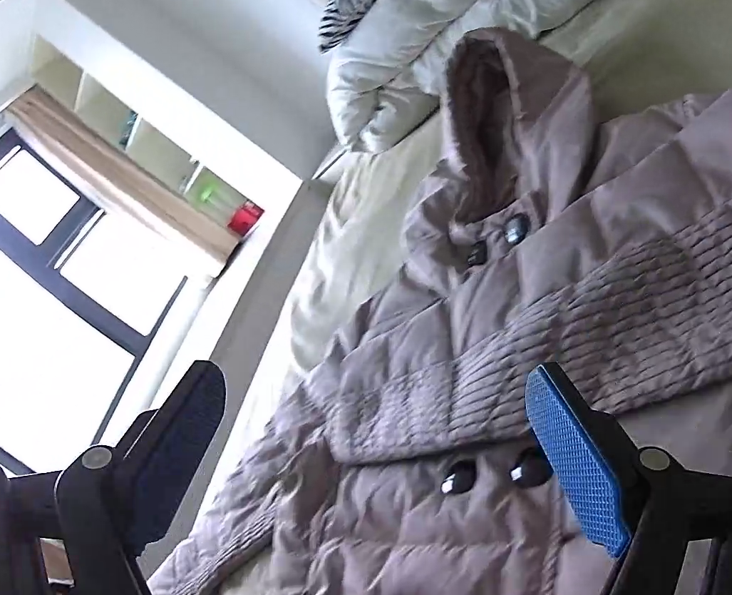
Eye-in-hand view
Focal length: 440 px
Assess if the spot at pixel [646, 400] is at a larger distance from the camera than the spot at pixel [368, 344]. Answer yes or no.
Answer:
No
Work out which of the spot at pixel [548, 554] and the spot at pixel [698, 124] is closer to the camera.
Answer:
The spot at pixel [548, 554]
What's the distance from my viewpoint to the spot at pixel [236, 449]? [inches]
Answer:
24.2in
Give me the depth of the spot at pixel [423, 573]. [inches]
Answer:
8.8in
